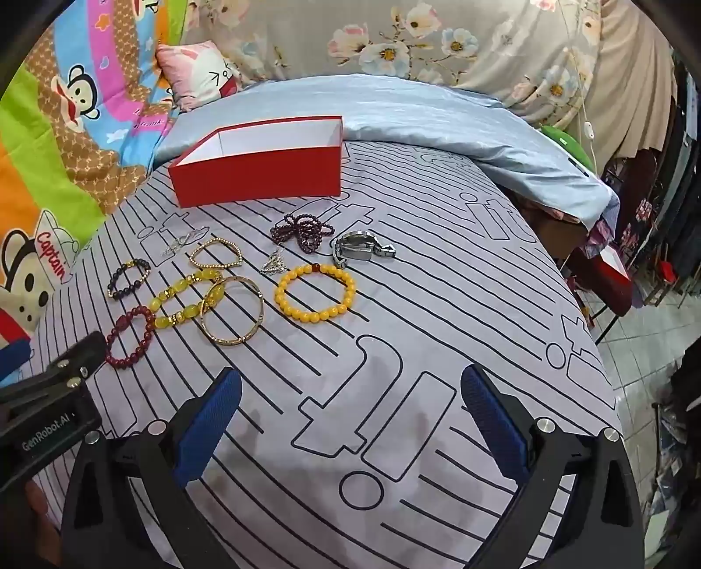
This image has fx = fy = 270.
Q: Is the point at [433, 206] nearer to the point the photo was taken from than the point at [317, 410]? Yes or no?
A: No.
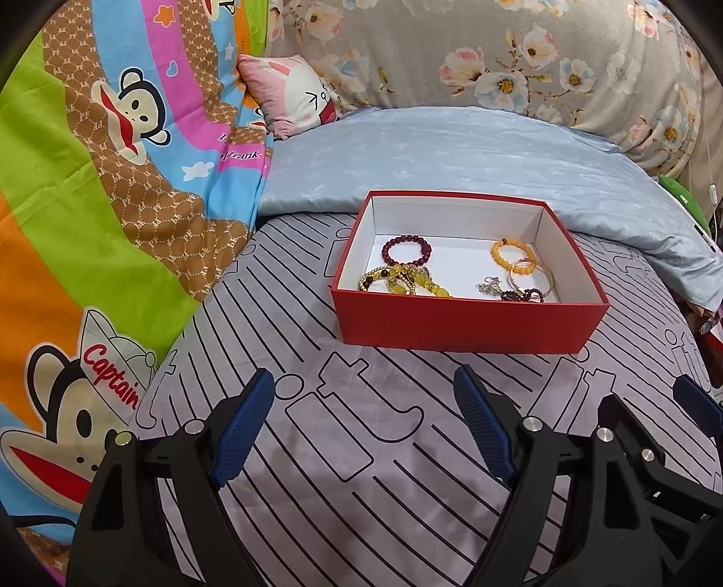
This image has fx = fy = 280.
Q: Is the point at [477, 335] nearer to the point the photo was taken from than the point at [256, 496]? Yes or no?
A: No.
